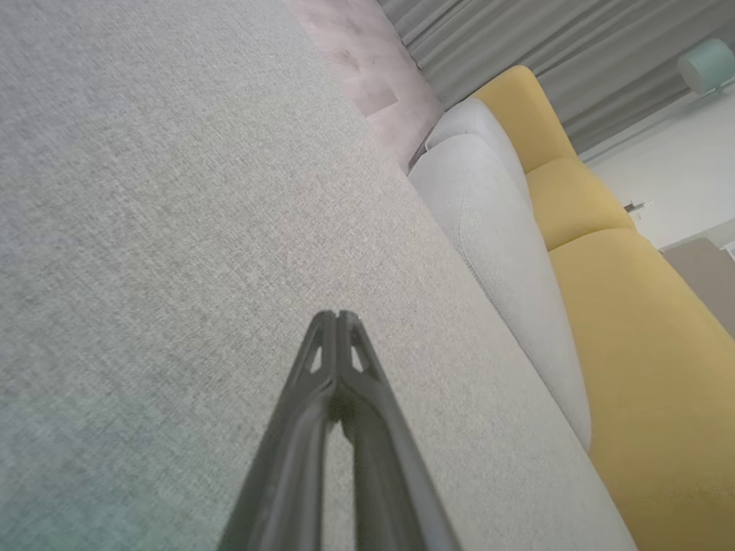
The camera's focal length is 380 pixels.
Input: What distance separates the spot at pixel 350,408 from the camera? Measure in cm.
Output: 7.4 centimetres
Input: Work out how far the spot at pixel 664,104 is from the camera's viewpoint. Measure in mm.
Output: 3050 millimetres
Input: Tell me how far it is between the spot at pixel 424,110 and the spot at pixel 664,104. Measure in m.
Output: 1.884 metres
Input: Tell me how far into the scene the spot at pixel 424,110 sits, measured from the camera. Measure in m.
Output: 2.721 metres
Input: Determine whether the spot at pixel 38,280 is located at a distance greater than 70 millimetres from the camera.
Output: Yes
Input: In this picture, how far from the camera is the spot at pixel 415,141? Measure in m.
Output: 2.120 metres
